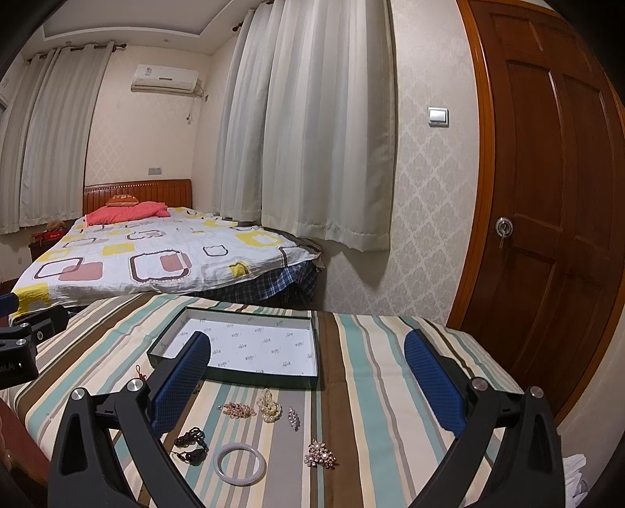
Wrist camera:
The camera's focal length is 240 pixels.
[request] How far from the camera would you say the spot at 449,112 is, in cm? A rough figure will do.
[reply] Estimated at 67 cm.
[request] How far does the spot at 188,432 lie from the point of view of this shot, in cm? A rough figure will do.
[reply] Somewhere near 26 cm.
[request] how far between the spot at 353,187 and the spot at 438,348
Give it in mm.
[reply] Close to 709 mm.
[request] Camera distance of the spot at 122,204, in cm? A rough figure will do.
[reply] Estimated at 181 cm.
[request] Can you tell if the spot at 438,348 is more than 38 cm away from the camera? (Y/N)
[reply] Y
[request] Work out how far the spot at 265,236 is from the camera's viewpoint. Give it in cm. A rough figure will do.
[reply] It's 133 cm away.
